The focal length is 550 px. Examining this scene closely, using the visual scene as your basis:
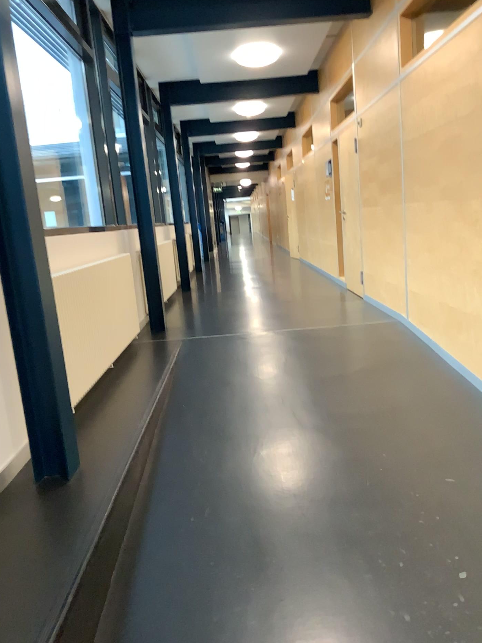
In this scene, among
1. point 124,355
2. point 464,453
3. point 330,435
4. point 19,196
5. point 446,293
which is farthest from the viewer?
point 124,355

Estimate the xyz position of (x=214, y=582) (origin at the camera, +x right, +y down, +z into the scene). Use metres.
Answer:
(-0.10, 0.96, 2.03)

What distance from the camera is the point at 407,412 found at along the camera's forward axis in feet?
10.6

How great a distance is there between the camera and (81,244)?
391 cm

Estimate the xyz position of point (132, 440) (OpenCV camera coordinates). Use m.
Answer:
(-0.56, 0.62, 2.83)

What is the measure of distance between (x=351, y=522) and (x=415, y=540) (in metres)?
0.27

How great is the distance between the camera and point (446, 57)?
3468 millimetres

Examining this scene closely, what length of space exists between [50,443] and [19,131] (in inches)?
53.3

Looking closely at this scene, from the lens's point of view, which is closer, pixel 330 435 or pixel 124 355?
pixel 330 435

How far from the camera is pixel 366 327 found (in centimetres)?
485

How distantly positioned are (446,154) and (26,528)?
10.7ft

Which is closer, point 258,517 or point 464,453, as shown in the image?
point 258,517

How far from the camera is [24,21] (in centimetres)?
359

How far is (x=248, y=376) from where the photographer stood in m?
3.98

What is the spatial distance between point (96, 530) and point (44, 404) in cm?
64

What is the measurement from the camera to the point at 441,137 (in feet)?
12.0

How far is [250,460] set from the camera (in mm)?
2865

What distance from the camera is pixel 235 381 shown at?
154 inches

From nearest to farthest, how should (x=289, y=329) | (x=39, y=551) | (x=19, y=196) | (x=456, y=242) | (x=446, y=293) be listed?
(x=39, y=551), (x=19, y=196), (x=456, y=242), (x=446, y=293), (x=289, y=329)

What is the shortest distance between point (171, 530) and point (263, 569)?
473mm

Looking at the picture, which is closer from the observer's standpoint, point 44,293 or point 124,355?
point 44,293

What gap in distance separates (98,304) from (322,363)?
1693 mm

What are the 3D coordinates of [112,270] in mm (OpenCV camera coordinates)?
(-967, -380, 4078)
